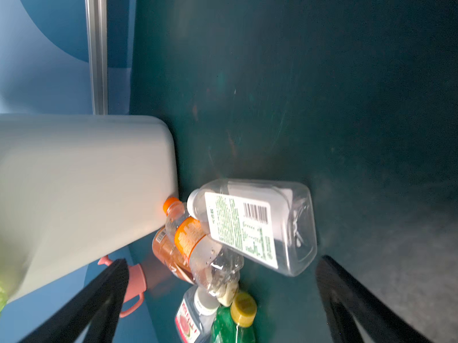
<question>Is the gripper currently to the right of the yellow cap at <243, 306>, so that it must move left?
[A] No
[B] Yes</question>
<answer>A</answer>
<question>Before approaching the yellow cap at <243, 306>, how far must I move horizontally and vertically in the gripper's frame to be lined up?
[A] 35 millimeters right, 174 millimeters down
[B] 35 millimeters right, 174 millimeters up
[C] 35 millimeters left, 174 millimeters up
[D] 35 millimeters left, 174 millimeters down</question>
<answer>A</answer>
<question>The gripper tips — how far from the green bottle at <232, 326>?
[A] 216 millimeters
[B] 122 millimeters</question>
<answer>A</answer>
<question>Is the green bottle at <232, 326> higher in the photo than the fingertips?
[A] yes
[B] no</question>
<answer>B</answer>
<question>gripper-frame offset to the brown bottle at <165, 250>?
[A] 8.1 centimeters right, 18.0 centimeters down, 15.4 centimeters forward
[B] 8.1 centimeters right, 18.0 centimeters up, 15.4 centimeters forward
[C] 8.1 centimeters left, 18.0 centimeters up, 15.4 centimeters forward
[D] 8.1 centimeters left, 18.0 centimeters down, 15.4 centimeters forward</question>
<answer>D</answer>
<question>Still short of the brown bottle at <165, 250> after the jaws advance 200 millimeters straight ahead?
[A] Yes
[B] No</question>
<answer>B</answer>
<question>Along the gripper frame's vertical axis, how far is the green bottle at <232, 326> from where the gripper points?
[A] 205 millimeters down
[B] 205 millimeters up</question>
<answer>A</answer>
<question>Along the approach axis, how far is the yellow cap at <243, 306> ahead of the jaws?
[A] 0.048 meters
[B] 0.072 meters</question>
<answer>B</answer>
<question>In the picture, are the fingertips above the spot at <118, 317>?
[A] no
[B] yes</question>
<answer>B</answer>
